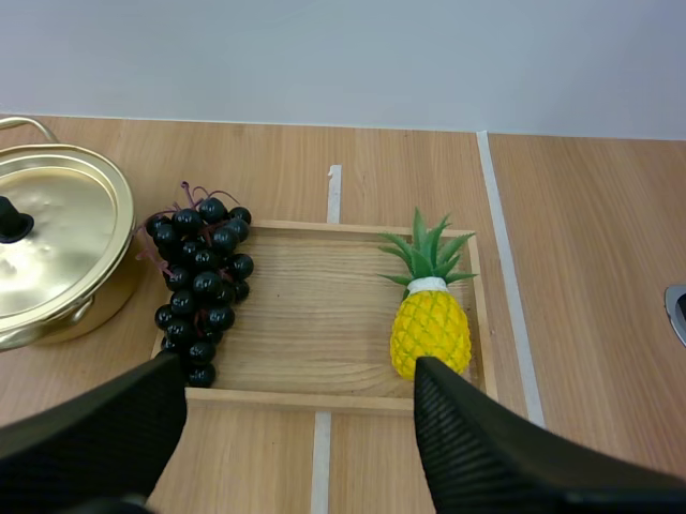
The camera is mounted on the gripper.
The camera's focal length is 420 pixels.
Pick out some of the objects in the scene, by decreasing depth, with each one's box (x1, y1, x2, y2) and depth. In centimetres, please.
wooden tray: [187, 222, 497, 414]; 34.5 cm
black grape bunch: [138, 182, 254, 388]; 33.2 cm
gold metal pot: [0, 117, 140, 351]; 29.8 cm
yellow toy pineapple: [379, 209, 475, 380]; 29.1 cm

